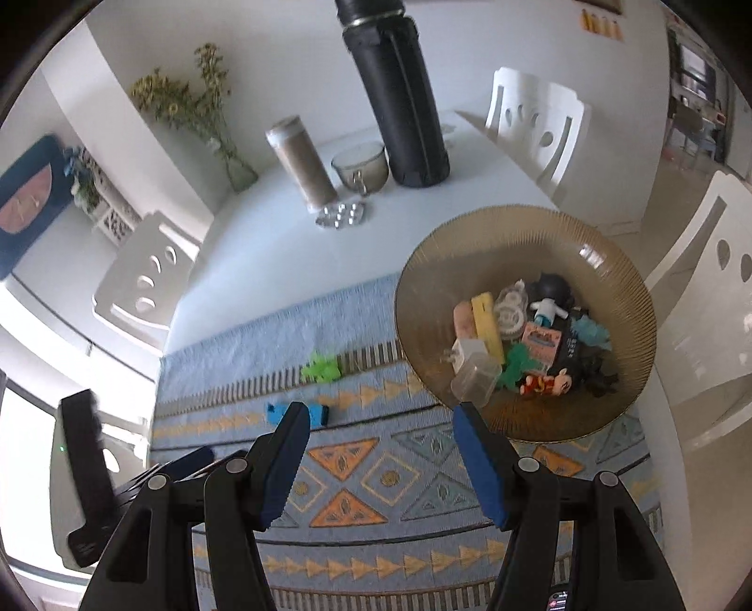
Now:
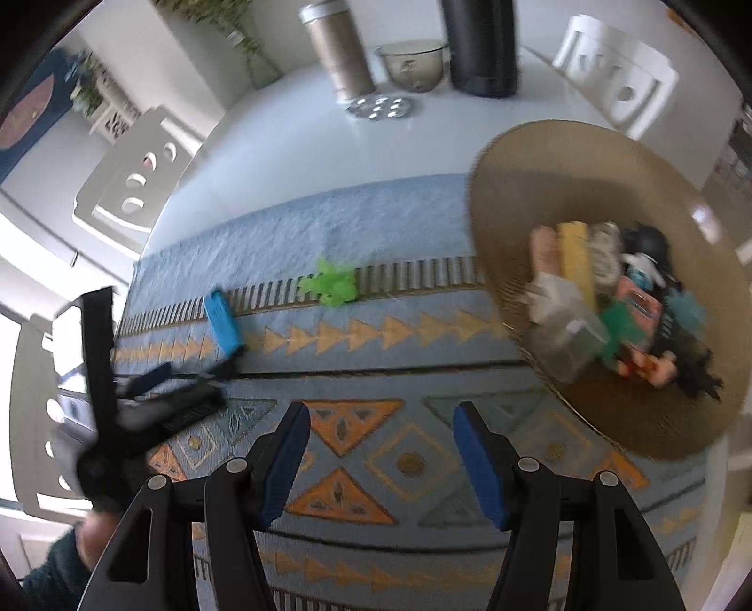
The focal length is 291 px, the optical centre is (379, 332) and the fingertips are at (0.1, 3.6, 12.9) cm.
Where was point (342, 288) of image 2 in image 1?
[330, 371]
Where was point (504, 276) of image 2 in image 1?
[435, 345]
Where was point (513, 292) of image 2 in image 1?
[443, 355]
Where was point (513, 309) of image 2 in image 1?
[443, 367]
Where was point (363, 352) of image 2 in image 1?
[349, 411]
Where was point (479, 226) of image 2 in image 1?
[409, 316]
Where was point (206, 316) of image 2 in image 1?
[234, 398]
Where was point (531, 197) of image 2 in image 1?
[452, 280]
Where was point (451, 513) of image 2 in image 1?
[422, 509]
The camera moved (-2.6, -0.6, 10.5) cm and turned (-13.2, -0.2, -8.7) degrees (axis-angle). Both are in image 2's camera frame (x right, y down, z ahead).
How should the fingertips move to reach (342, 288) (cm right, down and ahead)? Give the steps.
Same point in image 1: (330, 371)
Lens distortion: too large to triangulate
Depth ~ 21.0 cm
Right of the camera = (x - centre x) * depth / focal length = (342 - 379) * 21.0 / 291 = -2.7 cm
Down from the camera = (y - centre y) * depth / focal length = (288 - 332) * 21.0 / 291 = -3.2 cm
Offset = (right, down, depth) - fingertips = (-2.7, -3.2, 21.0) - (0.1, 3.6, 12.9) = (-2.8, -6.8, 8.1) cm
Between the fingers? no
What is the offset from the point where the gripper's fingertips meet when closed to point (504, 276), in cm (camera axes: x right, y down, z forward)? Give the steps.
Same point in image 1: (435, 345)
Lens distortion: too large to triangulate
Depth ~ 16.1 cm
Right of the camera ~ 7.5 cm
Down from the camera ~ -3.4 cm
Offset = (right, down, depth) - fingertips = (7.5, -3.4, 16.1) - (0.1, 3.6, 12.9) = (7.4, -7.0, 3.2) cm
Between the fingers? no
